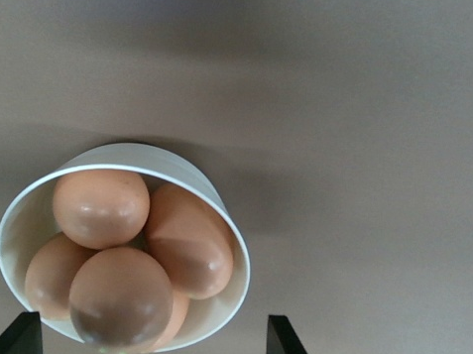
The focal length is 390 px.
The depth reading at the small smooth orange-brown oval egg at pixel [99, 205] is 161 millimeters.
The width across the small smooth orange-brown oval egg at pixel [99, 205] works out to 41 millimeters.
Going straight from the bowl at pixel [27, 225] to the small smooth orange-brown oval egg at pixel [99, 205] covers 58 millimeters.
